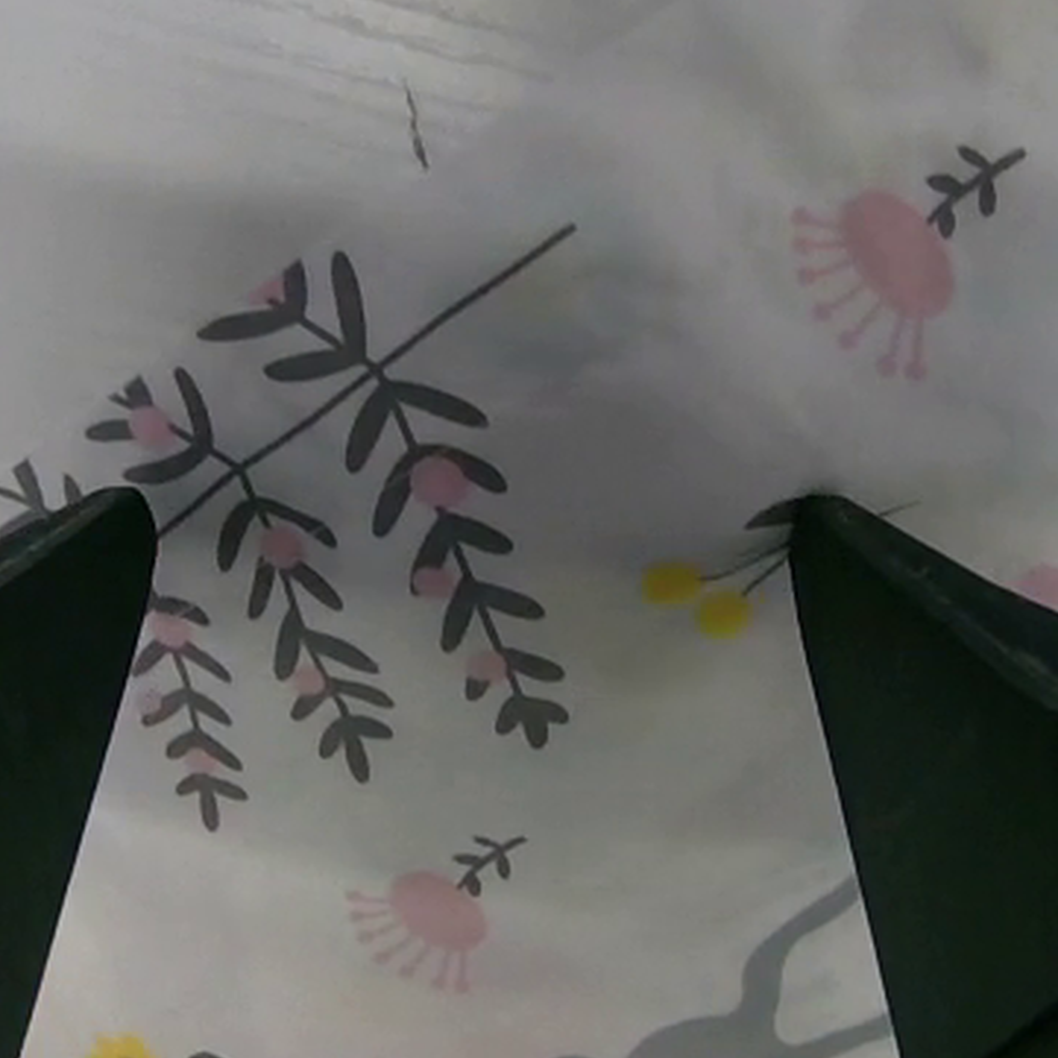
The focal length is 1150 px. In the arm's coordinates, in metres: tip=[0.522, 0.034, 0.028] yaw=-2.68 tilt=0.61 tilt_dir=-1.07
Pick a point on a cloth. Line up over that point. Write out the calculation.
Cloth: at (1015, 221)
Going straight down, the gripper lands at: (472, 511)
Offset right in the picture ~ 0.065 m
Offset up in the picture ~ 0.040 m
Picture right, in the arm's axes = (cos(yaw), sin(yaw)) = (cos(-2.68), sin(-2.68)) = (-0.895, -0.445)
Picture up, in the arm's axes = (-sin(yaw), cos(yaw)) = (0.445, -0.895)
Move = offset right * picture right + offset up * picture up = 0.065 * (-0.895, -0.445) + 0.040 * (0.445, -0.895) = (-0.040, -0.065) m
Goal = tip + move = (0.522, 0.034) + (-0.040, -0.065) = (0.482, -0.031) m
Distance to move = sqrt((-0.040)**2 + (-0.065)**2) = 0.076 m
Lined up already (within 0.02 m)? 0.076 >= 0.02, so no
